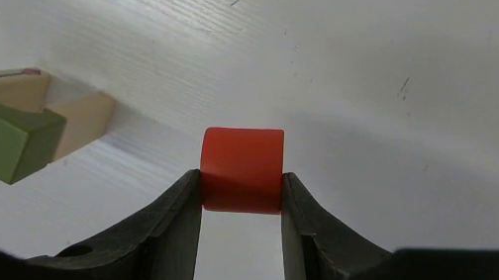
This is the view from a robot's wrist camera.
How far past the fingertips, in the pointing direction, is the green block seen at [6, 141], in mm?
25 millimeters
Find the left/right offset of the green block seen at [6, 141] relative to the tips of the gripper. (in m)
0.107 meters left
